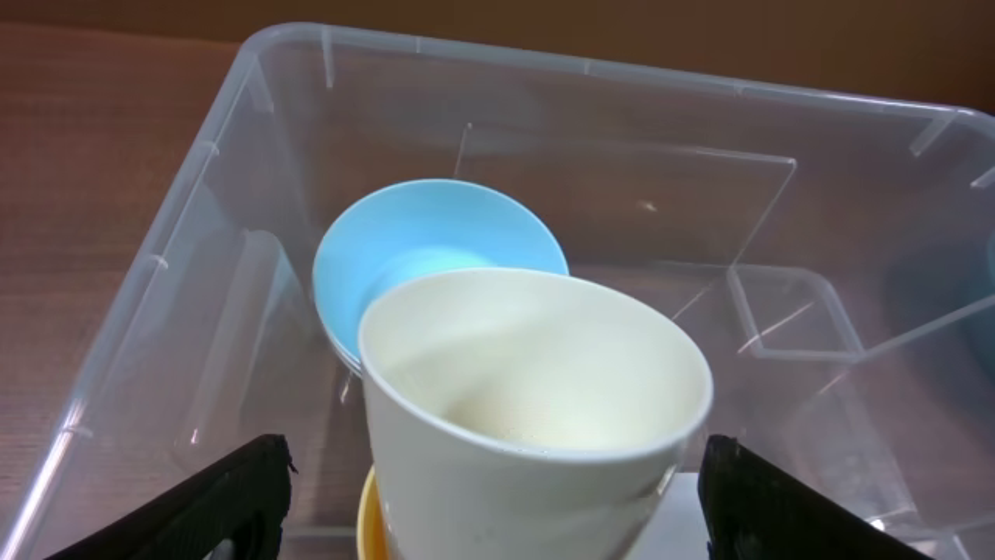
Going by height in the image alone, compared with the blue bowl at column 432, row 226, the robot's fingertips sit lower.
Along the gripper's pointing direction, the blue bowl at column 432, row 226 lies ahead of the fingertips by 192 mm.
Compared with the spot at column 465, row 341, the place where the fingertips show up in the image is lower.
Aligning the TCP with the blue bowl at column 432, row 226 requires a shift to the left.
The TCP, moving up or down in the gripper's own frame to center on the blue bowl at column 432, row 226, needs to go 23 mm down.
